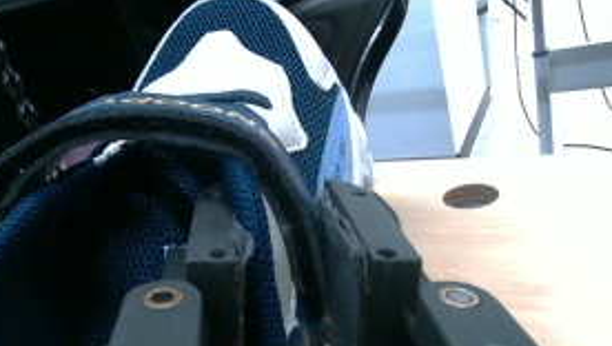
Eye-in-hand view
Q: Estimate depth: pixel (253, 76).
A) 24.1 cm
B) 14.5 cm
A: B
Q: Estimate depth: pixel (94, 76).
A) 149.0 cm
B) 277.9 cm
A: A
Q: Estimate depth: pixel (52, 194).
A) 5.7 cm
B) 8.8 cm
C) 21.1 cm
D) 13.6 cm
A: B
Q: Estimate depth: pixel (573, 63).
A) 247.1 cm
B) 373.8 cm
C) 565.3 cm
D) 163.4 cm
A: D
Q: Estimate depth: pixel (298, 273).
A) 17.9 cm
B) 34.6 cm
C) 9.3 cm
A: C
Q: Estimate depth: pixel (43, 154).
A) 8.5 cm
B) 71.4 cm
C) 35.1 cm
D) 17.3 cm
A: A
